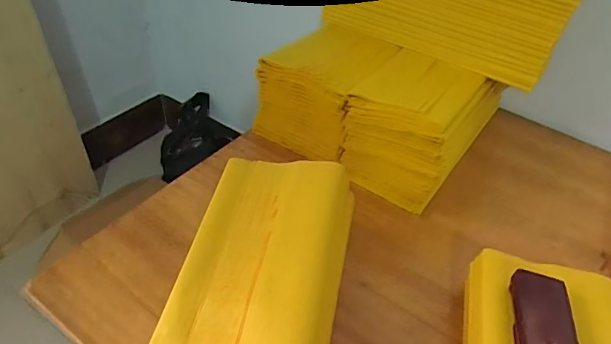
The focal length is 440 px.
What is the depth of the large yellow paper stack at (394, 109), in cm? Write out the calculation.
Edge pixels: (263, 56), (462, 156)
Actual size ~ 30.7 cm
Apparent size = sqrt((462 - 263)**2 + (156 - 56)**2) = 223 px
Depth = focal length * actual size / apparent size = 440 * 30.7 / 223 = 60.6 cm
